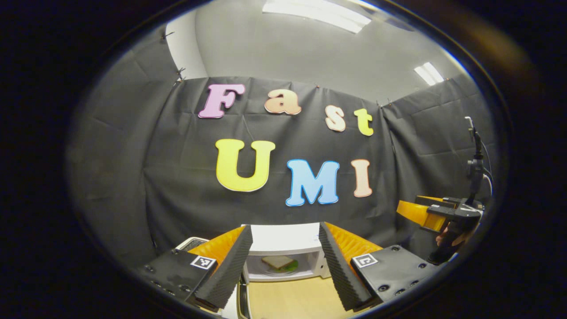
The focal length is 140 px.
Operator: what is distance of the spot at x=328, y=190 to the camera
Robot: 87.4 centimeters.
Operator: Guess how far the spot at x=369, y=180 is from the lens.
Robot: 94.1 centimeters.
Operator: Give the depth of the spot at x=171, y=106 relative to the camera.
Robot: 71.4 centimeters.
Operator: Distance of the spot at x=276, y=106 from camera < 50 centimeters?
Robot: Nope.
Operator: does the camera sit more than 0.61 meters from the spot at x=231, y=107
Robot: Yep.
